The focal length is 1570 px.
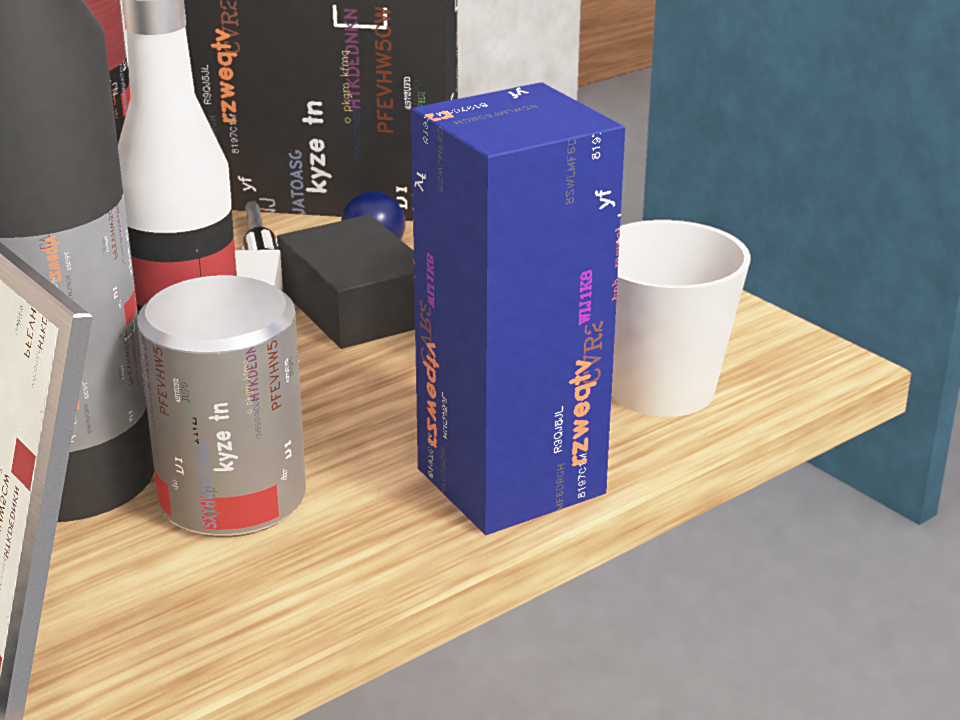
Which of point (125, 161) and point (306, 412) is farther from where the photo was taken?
point (306, 412)

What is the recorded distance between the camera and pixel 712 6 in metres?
2.228

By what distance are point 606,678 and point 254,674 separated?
1309mm

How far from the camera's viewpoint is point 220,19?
103.9 centimetres

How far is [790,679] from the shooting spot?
6.357ft

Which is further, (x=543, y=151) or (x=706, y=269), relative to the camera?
(x=706, y=269)

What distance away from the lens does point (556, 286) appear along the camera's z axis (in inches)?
28.44

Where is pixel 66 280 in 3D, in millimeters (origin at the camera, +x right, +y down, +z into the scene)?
(-189, -36, 719)

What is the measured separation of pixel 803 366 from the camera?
917 mm

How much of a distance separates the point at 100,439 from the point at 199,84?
1.227ft

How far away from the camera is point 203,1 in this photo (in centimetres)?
103.5

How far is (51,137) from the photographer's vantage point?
2.252ft

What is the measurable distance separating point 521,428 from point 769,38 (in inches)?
60.53

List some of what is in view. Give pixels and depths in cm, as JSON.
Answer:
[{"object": "cup", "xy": [674, 320], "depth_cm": 82.7}]

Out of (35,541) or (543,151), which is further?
(543,151)

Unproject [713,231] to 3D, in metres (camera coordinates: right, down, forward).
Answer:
(0.130, -0.072, 0.876)

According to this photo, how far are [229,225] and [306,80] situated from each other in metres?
0.254

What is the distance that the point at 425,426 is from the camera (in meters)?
0.797
